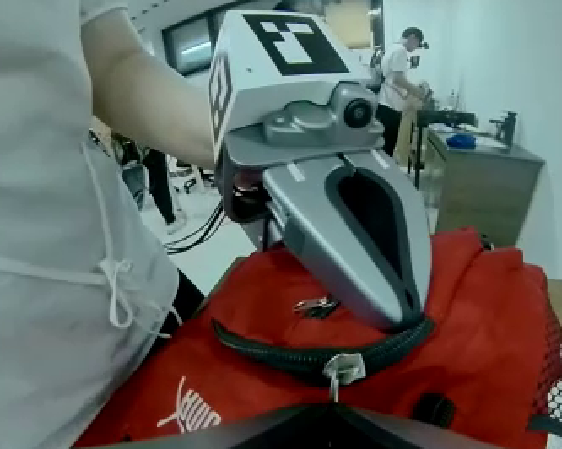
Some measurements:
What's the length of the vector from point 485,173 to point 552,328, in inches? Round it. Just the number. 48
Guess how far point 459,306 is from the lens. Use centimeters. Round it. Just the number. 12
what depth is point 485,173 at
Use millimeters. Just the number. 978
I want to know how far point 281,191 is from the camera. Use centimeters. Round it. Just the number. 12
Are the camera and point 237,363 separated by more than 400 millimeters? No
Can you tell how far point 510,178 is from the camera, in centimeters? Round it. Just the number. 93
